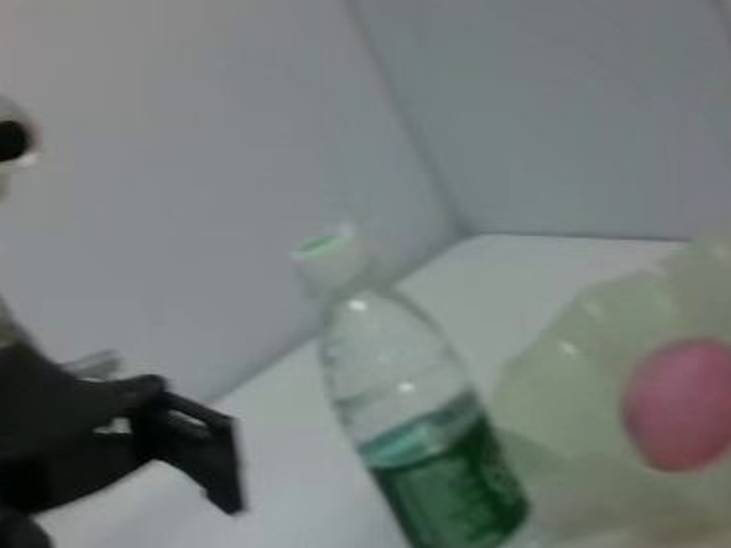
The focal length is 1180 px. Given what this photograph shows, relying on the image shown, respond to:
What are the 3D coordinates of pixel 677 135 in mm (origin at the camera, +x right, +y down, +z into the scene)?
(194, -86, 748)

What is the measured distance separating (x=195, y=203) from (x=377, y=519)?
392 mm

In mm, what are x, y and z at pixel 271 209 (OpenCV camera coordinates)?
(-78, -54, 984)

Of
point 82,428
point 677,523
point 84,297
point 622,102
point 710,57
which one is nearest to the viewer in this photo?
point 82,428

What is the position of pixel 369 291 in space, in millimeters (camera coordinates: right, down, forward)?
(2, 7, 493)

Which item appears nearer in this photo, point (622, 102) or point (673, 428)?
point (673, 428)

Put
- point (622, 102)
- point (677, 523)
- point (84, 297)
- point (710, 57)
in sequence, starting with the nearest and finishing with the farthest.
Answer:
point (677, 523) → point (710, 57) → point (622, 102) → point (84, 297)

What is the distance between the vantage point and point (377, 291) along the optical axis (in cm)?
49.6

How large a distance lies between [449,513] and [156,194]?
513 mm

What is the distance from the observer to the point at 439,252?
1.056m

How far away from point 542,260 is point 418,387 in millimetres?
436

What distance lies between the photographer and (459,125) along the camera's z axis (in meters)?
0.964

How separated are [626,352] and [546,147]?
0.293 meters

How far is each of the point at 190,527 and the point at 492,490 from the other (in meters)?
0.310

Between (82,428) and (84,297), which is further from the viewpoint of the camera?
(84,297)

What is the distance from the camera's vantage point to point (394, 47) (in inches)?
38.63

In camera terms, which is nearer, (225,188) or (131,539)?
(131,539)

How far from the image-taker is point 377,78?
101.8 centimetres

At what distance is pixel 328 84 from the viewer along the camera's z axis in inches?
39.32

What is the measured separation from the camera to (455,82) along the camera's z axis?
3.065ft

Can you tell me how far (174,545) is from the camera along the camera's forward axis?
73.6cm

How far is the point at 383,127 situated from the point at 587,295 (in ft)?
1.407

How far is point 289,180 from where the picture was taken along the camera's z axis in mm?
988
